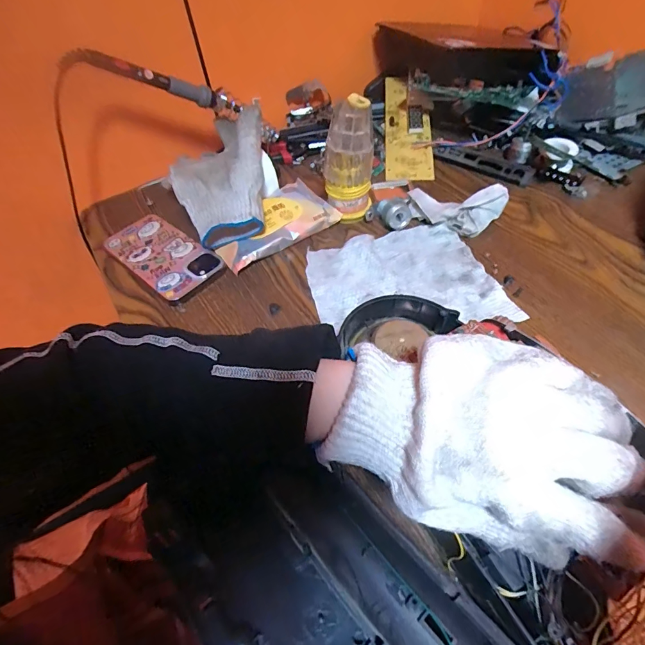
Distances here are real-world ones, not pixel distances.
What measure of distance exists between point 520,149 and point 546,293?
0.706 ft

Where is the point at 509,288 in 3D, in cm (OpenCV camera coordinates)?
(17.5, -3.2, 37.0)

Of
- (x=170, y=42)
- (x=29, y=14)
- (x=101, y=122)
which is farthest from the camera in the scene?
(x=101, y=122)

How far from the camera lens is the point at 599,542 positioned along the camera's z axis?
0.574ft

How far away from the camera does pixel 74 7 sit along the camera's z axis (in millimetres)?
270

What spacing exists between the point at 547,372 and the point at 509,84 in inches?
20.41

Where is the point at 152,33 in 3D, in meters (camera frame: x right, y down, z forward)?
(-0.143, -0.244, 0.334)

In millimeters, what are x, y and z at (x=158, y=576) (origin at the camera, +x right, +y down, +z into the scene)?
(-164, 254, 397)

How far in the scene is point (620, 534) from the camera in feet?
0.572

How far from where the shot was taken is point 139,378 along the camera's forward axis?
0.252 m

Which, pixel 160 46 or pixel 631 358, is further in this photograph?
pixel 160 46

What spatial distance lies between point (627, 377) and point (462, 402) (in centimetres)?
21.0

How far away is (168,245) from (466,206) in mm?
324

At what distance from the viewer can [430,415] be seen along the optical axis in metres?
0.183

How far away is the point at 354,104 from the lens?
0.365 m

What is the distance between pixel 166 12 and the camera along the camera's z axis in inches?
11.75

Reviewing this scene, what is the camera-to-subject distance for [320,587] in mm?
238

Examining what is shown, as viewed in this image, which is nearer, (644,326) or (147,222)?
(644,326)

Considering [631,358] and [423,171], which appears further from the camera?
[423,171]

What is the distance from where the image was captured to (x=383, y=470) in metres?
0.204

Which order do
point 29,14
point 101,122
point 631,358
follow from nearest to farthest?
point 29,14, point 631,358, point 101,122

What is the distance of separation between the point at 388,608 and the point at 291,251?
33.3 cm

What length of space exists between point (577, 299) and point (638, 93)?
12.65 inches
